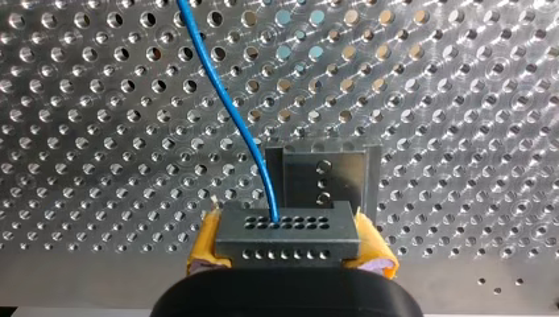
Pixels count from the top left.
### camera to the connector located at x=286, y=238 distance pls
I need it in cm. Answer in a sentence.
The connector located at x=286, y=238 is at a depth of 11.0 centimetres.

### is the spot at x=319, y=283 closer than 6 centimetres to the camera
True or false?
False.

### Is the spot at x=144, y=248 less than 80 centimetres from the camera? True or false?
True.

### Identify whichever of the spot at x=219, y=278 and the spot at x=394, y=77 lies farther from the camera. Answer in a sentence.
Between the spot at x=394, y=77 and the spot at x=219, y=278, the one that lies farther from the camera is the spot at x=394, y=77.

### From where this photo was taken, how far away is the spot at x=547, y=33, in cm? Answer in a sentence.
The depth of the spot at x=547, y=33 is 23.3 centimetres.

